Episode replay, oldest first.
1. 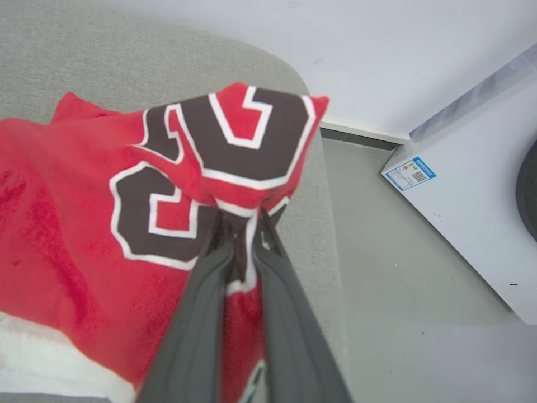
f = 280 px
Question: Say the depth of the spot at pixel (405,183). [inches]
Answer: 33.5

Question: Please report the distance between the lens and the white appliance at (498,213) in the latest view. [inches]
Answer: 29.6

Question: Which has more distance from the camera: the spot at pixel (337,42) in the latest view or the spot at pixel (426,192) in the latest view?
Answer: spot at pixel (426,192) in the latest view

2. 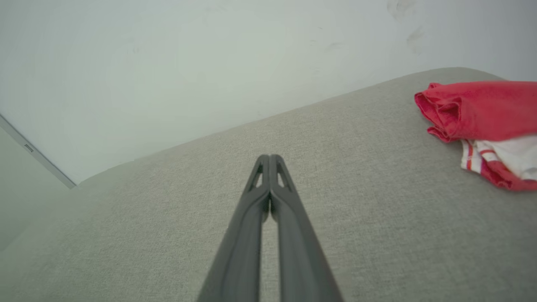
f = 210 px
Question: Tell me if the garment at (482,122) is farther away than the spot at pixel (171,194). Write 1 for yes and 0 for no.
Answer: 0

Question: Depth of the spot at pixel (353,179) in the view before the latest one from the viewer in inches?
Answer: 32.6

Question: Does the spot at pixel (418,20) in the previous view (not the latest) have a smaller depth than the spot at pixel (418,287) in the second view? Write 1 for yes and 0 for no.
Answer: 0

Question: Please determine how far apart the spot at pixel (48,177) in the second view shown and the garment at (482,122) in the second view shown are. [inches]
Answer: 55.0

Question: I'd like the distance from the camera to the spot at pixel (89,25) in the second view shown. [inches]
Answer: 22.3

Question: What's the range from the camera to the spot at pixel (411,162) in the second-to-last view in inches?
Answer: 31.5

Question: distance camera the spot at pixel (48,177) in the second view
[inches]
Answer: 34.9

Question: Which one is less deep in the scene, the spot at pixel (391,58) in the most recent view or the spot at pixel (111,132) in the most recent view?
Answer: spot at pixel (391,58) in the most recent view

